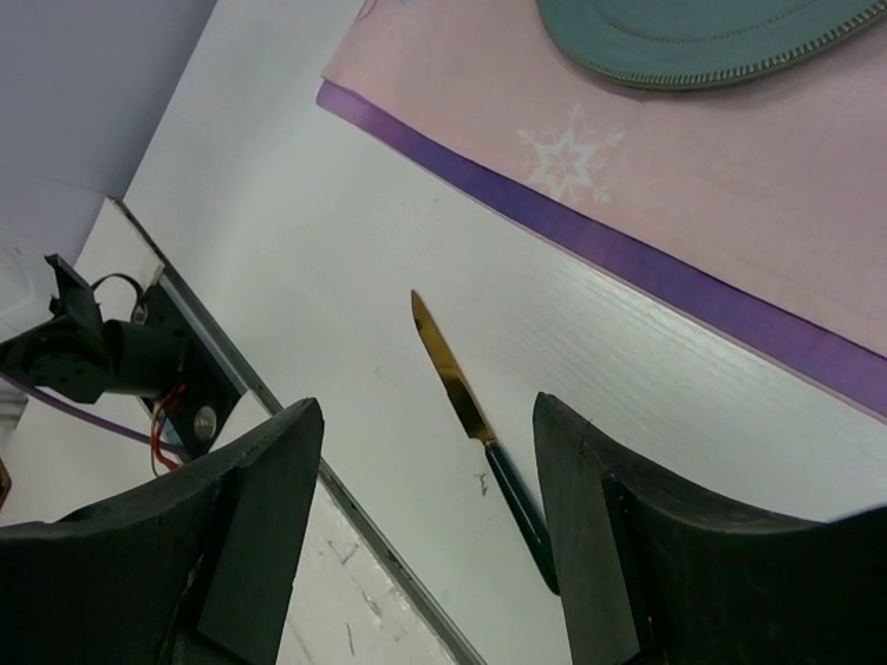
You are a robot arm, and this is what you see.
Where does the purple hem sit, left or right, with respect to the gripper?
A. right
B. left
-> A
How far ahead of your fingertips is the purple hem, counting only the way the gripper faces?
A. 9.3 cm
B. 6.1 cm
C. 14.3 cm
-> B
Operator question: is the dark handle on the right of the gripper?
A. Yes
B. No
-> A
